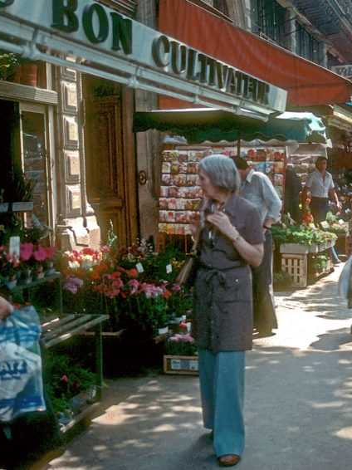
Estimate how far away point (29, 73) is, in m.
7.10
